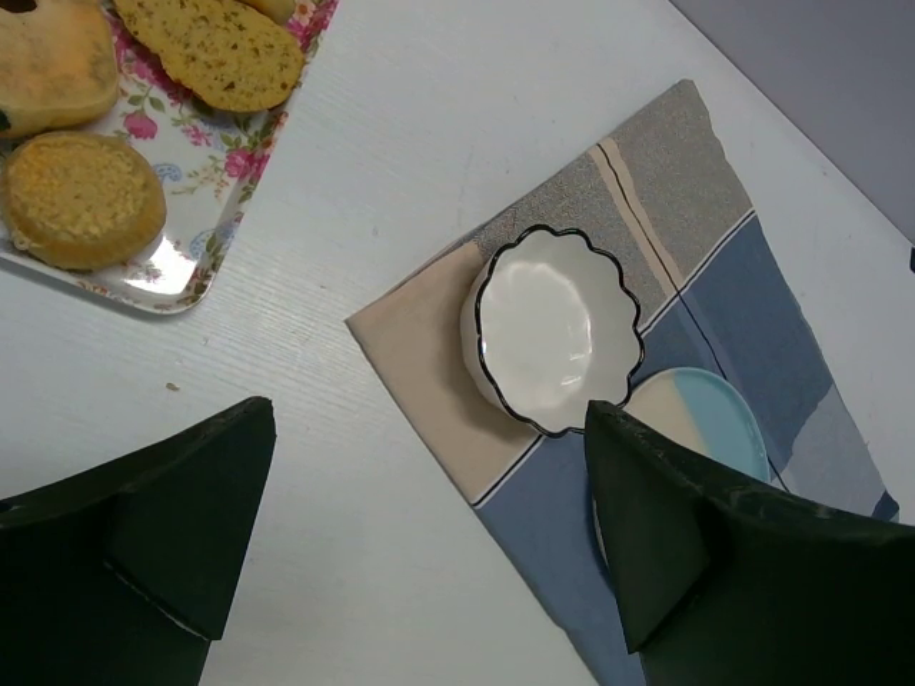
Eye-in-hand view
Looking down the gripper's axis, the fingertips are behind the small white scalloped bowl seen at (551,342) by 18.2 cm.
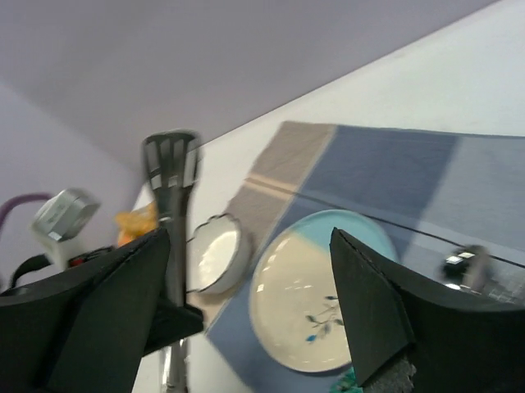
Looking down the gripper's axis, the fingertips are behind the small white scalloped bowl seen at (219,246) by 22.0 cm.
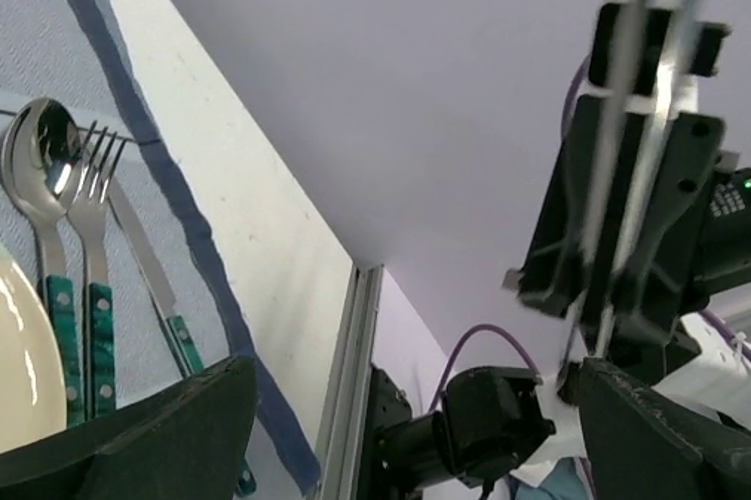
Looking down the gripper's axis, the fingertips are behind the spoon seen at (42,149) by 15.8 cm.
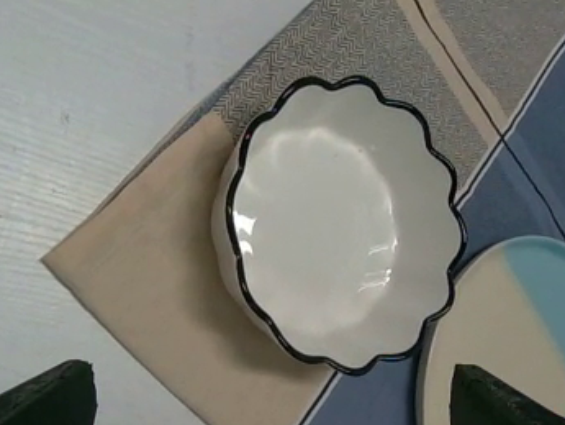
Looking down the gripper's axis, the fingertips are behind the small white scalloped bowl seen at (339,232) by 16.6 cm.
